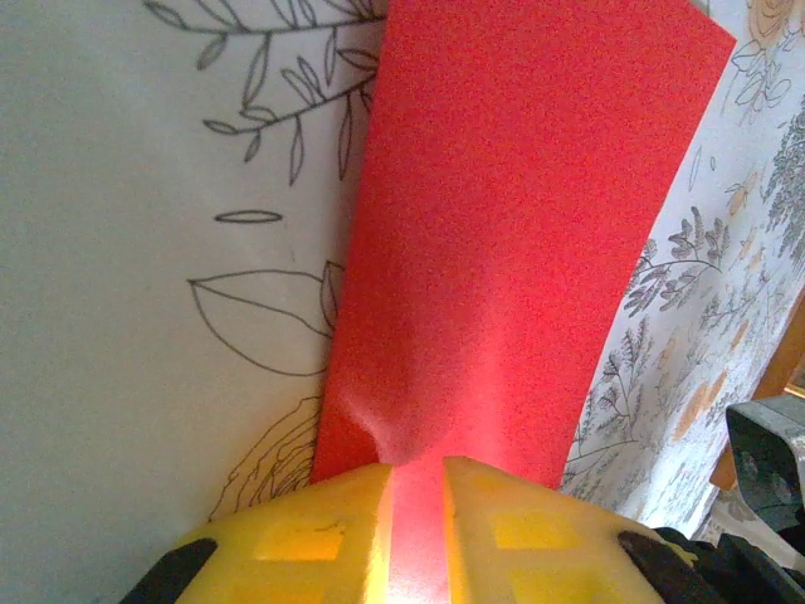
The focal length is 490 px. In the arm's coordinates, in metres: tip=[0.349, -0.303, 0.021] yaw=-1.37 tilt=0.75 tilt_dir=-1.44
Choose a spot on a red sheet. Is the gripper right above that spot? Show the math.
Red sheet: at (532, 128)
Going straight down, the gripper lands at: (405, 472)
Gap right in the picture: about 0.028 m
Gap up in the picture: about 0.061 m
Picture right, in the arm's axes = (cos(yaw), sin(yaw)) = (cos(-1.37), sin(-1.37)) = (0.199, -0.980)
Picture up, in the arm's axes = (-sin(yaw), cos(yaw)) = (0.980, 0.199)
Move = gap right * picture right + gap up * picture up = 0.028 * (0.199, -0.980) + 0.061 * (0.980, 0.199) = (0.065, -0.015) m
Goal = tip + move = (0.349, -0.303) + (0.065, -0.015) = (0.414, -0.318) m
Distance to move = sqrt(0.065^2 + (-0.015)^2) = 0.067 m
Lined up (within 0.02 m)? 0.067 >= 0.02, so no
